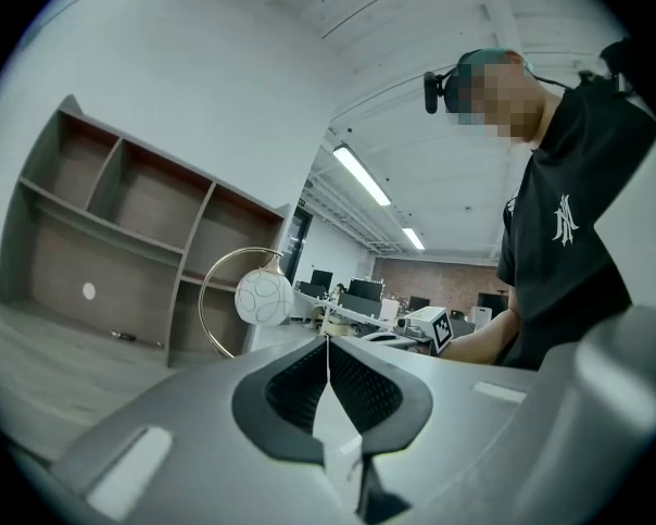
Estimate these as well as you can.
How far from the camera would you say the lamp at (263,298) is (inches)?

12.0 inches

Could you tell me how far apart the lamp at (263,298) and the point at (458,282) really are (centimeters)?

539.2 centimeters

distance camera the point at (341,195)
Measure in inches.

121.8 inches

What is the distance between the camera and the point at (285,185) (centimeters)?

66.3 centimeters

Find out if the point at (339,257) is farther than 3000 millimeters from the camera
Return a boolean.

true

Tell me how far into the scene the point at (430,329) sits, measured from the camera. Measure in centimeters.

25.6 centimeters

